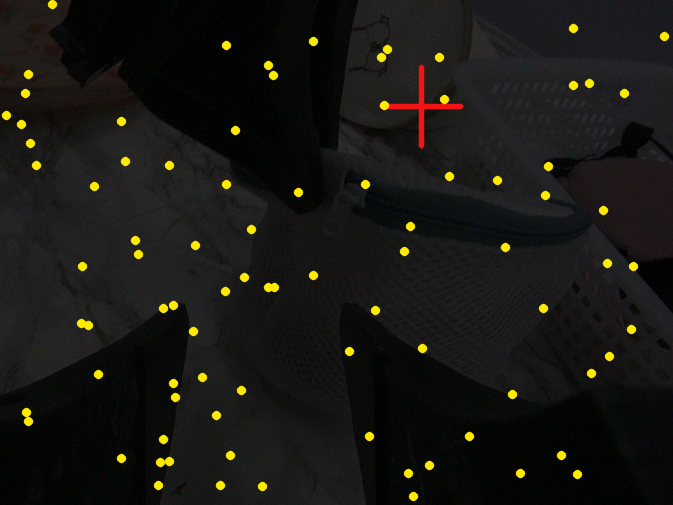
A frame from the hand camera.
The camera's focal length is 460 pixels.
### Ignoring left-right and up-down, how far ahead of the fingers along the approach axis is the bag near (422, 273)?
1.9 centimetres

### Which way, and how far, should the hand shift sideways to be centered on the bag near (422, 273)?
5.8 centimetres to the right

